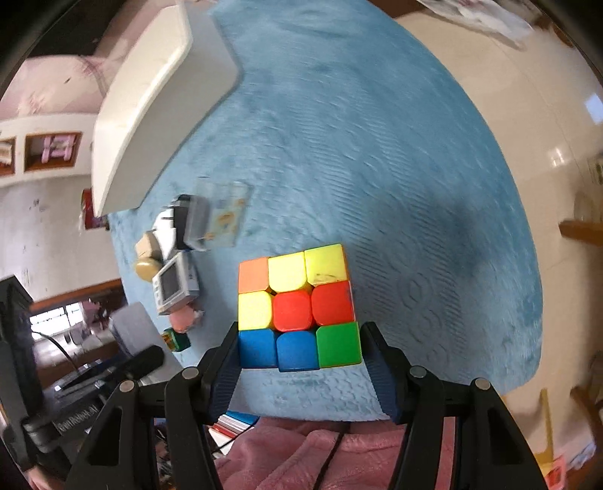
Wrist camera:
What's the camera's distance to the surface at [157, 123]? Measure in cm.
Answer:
That's 17.3 cm.
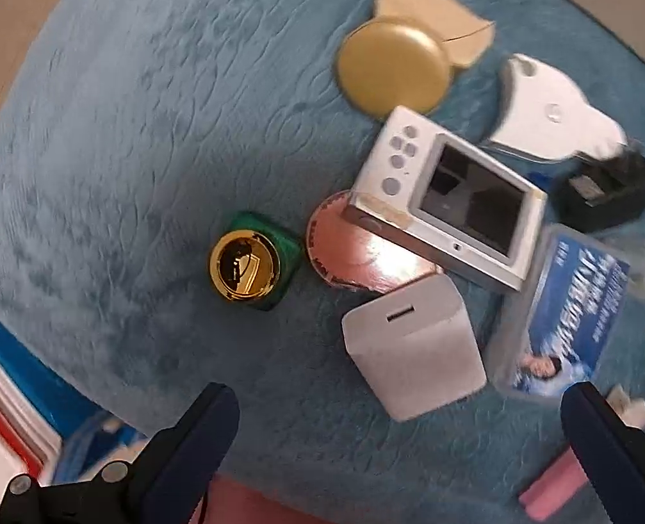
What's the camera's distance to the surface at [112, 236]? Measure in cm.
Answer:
That's 24.9 cm.
